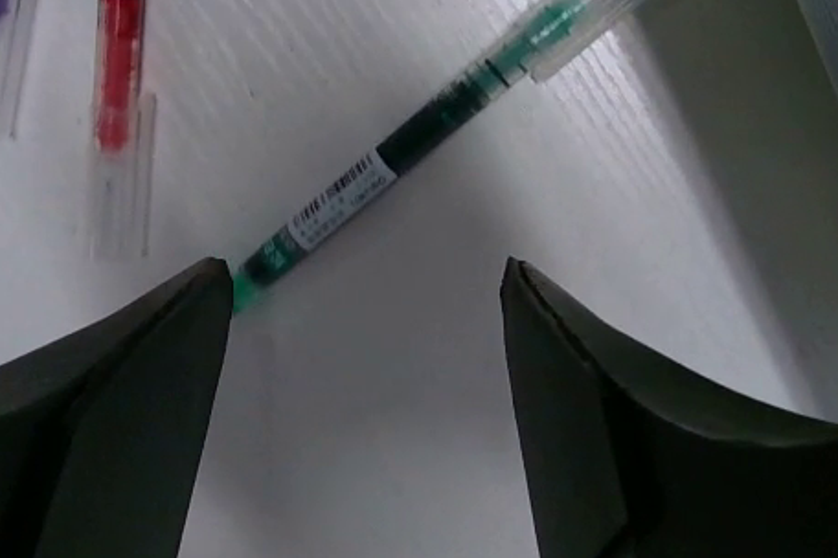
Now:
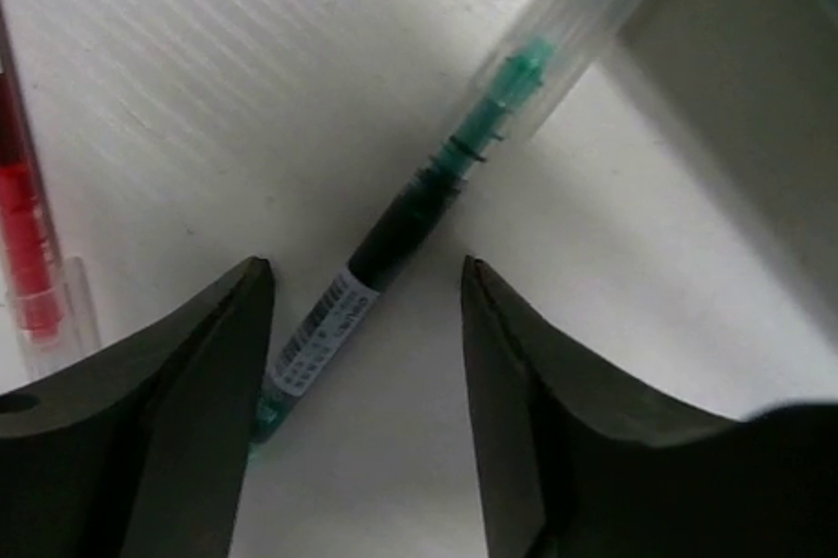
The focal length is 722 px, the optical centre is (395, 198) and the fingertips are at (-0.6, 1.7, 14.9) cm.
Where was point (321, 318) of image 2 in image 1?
[343, 186]
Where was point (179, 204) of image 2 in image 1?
[249, 68]
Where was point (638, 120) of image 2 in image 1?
[637, 87]
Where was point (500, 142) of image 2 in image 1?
[525, 74]
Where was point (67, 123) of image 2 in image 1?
out of view
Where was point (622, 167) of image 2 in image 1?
[615, 123]
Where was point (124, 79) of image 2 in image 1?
out of view
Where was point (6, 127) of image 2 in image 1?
out of view
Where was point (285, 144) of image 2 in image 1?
[350, 37]
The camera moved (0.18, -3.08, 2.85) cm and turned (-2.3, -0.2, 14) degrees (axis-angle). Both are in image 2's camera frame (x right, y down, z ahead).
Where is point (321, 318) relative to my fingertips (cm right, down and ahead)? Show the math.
Same point in image 1: (343, 186)
Lens distortion: small
Corrected for the turn = (343, 186) rotated by (2.3, 0.2, -14) degrees = (341, 170)
Shift in y = 170 − 318 = -148 px
Pixels from centre = 170 − 198 = -28 px
Depth = (focal length × move down − pixels from centre × move ahead) ÷ shift = (722 × (-3.08) − (-28) × 2.85) ÷ (-148) = (-2223.76 − (-79.8)) ÷ (-148) = -2143.96 ÷ (-148) = 14.5 cm
Right of the camera = (x − centre x) × depth ÷ focal length = (321 − 395) × 14.5 ÷ 722 = -1.5 cm
Down from the camera = (y − centre y) × depth ÷ focal length = (318 − 198) × 14.5 ÷ 722 = 2.4 cm
From the fingertips = (right, down, depth) − fingertips = (-1.5, 2.4, 14.5) − (-0.6, 1.7, 14.9) = (-0.9, 0.7, -0.4) cm
Would the fingertips close on that exact spot? yes
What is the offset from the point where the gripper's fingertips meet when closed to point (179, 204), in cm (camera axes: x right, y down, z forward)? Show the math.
Same point in image 1: (249, 68)
Lens distortion: small
Corrected for the turn = (249, 68) rotated by (2.3, 0.2, -14) degrees = (220, 78)
Shift in y = 78 − 204 = -126 px
Pixels from centre = 78 − 198 = -120 px
Depth = (focal length × move down − pixels from centre × move ahead) ÷ shift = (722 × (-3.08) − (-120) × 2.85) ÷ (-126) = (-2223.76 − (-342)) ÷ (-126) = -1881.76 ÷ (-126) = 14.9 cm
Right of the camera = (x − centre x) × depth ÷ focal length = (179 − 395) × 14.9 ÷ 722 = -4.5 cm
Down from the camera = (y − centre y) × depth ÷ focal length = (204 − 198) × 14.9 ÷ 722 = 0.1 cm
From the fingertips = (right, down, depth) − fingertips = (-4.5, 0.1, 14.9) − (-0.6, 1.7, 14.9) = (-3.9, -1.6, 0.0) cm
Would the fingertips close on that exact spot? maybe
